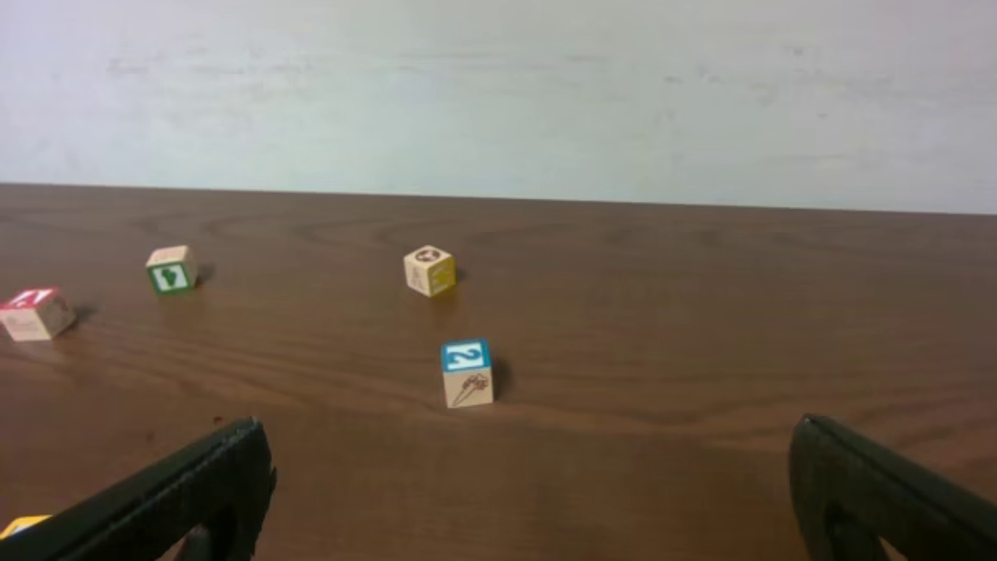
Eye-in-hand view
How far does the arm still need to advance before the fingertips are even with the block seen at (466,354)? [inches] Around 8.3 in to go.
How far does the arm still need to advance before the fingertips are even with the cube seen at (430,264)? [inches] Around 13.0 in to go.
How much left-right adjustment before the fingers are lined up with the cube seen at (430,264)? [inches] 3.1 in left or so.
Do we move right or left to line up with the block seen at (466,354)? From what I can see, left.
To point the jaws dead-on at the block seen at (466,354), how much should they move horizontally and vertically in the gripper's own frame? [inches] It's 1.4 in left and 4.8 in down in the gripper's frame.
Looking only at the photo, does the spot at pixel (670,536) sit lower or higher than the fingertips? In the photo, the spot at pixel (670,536) appears lower than the fingertips.
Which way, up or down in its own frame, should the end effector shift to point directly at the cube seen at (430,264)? In the tool frame, pointing straight at the cube seen at (430,264) requires the gripper to move down.
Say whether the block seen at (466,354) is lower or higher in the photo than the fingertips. The block seen at (466,354) is higher in the photo.
